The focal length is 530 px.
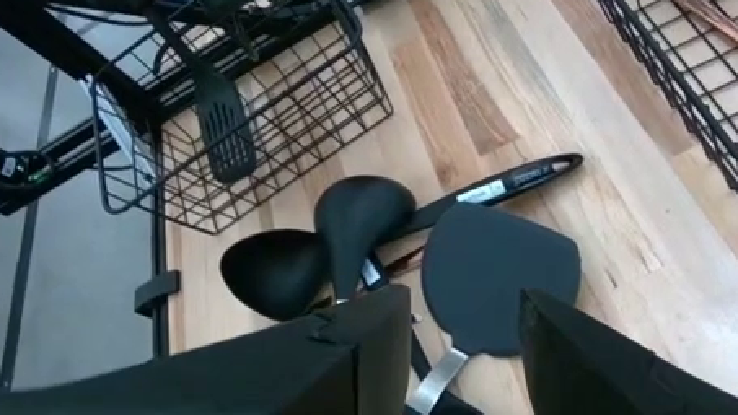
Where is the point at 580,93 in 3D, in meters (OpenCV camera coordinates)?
(0.190, -0.102, 0.459)

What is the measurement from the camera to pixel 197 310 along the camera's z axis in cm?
55.5

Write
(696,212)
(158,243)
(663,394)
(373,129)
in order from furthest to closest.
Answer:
(158,243)
(373,129)
(696,212)
(663,394)

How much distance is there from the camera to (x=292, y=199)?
1.854ft

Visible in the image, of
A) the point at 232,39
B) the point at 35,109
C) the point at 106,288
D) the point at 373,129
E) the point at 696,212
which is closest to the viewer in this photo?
the point at 696,212

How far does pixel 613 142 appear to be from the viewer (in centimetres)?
42.4

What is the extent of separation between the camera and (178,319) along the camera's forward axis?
0.560 meters

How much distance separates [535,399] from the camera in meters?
0.092

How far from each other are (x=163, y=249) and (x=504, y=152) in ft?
1.306

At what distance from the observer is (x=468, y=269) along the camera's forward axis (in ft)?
1.338

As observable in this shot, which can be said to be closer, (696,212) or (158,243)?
(696,212)

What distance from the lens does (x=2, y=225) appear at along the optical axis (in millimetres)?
2633

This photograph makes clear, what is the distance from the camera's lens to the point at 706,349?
326 millimetres

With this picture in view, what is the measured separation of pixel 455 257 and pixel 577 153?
131 millimetres

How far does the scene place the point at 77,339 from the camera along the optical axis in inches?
79.07

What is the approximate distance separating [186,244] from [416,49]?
1.097 feet

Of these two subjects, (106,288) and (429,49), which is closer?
(429,49)

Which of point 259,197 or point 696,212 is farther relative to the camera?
point 259,197

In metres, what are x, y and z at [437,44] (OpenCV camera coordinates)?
(0.075, -0.176, 0.570)

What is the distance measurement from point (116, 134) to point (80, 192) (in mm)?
2010

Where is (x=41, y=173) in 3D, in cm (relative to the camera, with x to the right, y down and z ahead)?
(-46.8, -4.9, 80.2)

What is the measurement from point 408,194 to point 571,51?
0.207m

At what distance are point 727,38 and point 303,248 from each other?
404mm
